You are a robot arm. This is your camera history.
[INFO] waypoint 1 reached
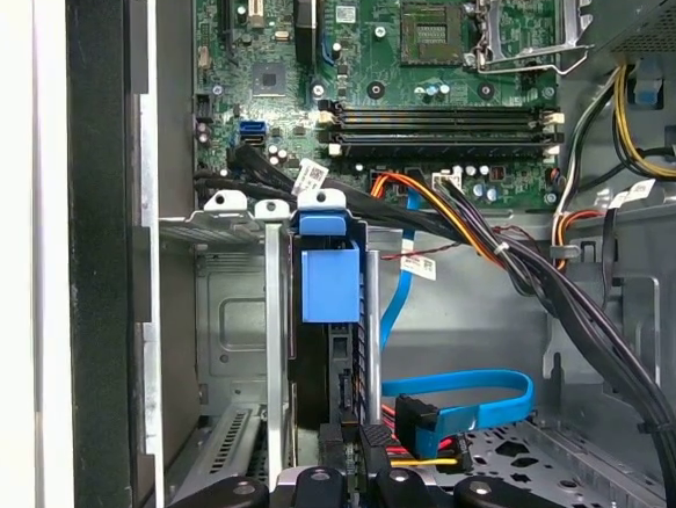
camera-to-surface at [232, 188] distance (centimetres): 27.5
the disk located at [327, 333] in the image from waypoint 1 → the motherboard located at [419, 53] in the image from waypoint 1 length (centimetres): 22.9
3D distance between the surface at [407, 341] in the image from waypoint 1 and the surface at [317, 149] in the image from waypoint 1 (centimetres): 14.9
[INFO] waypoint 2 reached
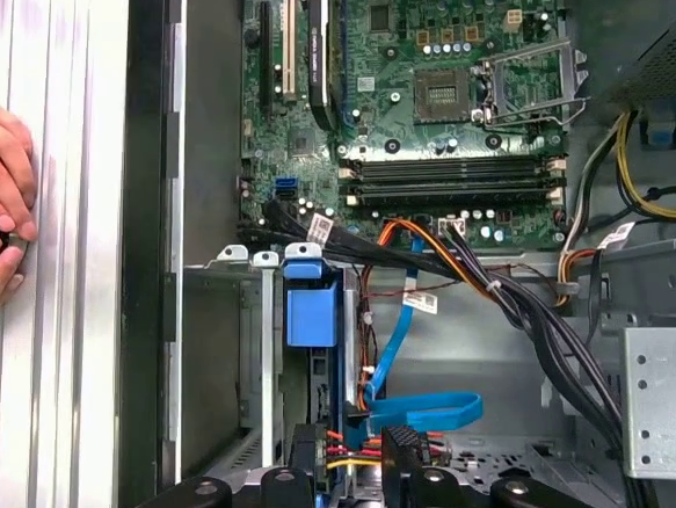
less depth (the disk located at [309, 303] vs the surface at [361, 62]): disk located at [309, 303]
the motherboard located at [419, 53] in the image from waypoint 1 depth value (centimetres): 31.8
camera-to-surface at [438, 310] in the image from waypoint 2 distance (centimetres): 36.5
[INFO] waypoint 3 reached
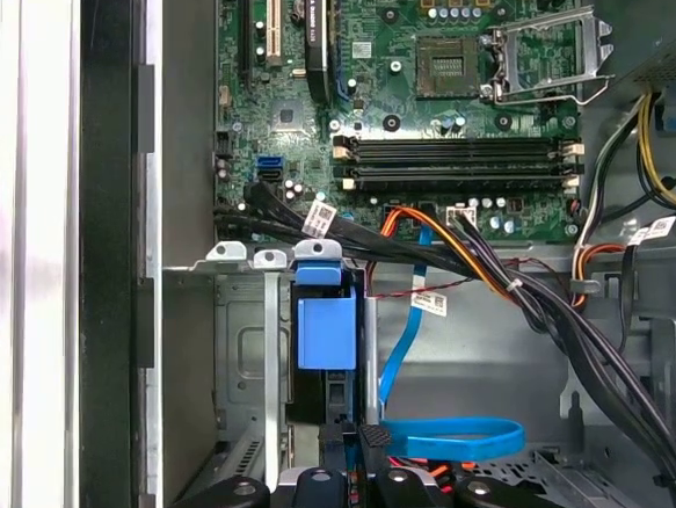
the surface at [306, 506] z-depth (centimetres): 9.8
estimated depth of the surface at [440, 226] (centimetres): 26.8
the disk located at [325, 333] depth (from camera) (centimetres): 17.1
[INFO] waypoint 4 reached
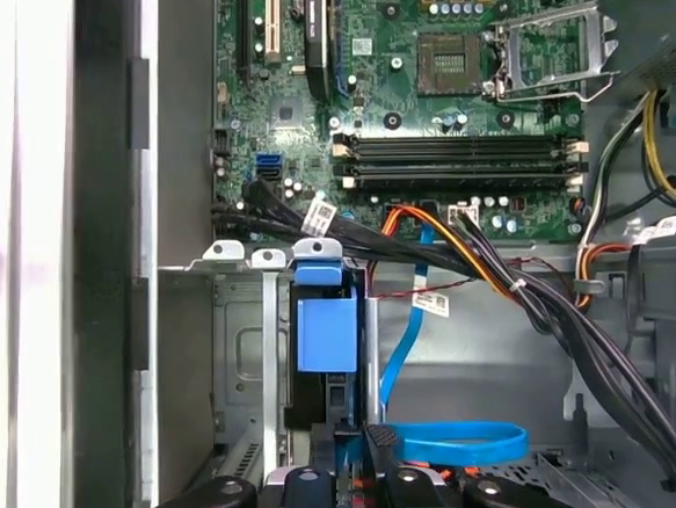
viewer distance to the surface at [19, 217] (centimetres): 33.3
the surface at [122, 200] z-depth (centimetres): 15.2
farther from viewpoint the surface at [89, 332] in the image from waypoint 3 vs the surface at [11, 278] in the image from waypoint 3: surface at [11, 278] in the image from waypoint 3
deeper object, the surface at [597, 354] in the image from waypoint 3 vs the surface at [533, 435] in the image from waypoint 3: surface at [533, 435] in the image from waypoint 3
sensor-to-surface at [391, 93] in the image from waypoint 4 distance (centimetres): 31.5
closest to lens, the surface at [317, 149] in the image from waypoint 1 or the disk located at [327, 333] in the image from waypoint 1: disk located at [327, 333] in the image from waypoint 1
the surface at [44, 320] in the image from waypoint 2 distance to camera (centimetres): 40.3
